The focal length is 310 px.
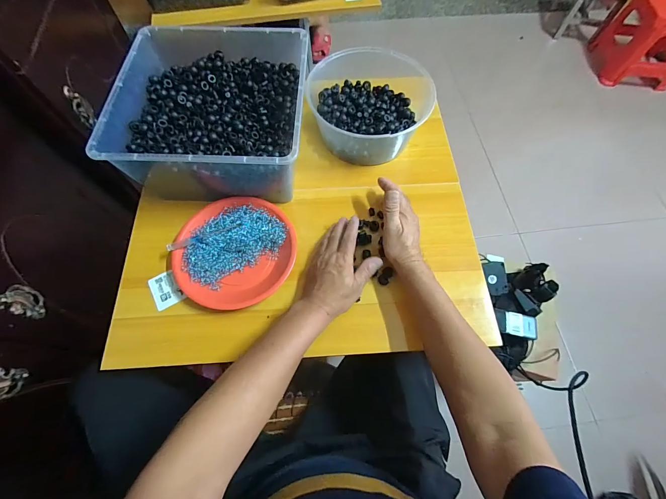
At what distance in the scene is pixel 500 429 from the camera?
323 mm

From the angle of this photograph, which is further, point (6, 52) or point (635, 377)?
point (635, 377)

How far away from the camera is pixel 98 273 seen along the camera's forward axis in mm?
634

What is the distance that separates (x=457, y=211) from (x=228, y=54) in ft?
1.723

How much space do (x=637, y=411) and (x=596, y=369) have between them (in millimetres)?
150

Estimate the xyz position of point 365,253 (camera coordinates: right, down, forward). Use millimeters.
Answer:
(54, 6, 517)

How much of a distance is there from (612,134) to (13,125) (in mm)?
1916

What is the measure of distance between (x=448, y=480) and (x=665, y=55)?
2.081 metres

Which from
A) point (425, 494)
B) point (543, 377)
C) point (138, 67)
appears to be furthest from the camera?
point (543, 377)

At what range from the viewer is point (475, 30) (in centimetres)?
170.8

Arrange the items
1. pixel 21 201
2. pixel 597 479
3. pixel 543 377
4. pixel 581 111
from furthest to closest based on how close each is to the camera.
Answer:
pixel 581 111 > pixel 597 479 > pixel 543 377 > pixel 21 201

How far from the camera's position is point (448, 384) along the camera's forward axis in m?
0.376

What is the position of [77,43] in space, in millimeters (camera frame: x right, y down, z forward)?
(-494, -398, 595)

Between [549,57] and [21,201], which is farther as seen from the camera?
[549,57]

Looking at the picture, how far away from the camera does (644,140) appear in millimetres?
1258

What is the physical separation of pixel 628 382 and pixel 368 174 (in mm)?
1220

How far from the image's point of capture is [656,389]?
1.001 meters

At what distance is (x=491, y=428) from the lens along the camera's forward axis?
327 millimetres

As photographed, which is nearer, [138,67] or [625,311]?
[138,67]

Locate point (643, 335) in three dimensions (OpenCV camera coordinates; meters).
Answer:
(1.039, 0.287, 1.030)

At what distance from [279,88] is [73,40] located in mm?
399

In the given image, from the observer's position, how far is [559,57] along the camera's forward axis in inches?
63.45

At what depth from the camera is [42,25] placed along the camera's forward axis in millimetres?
511
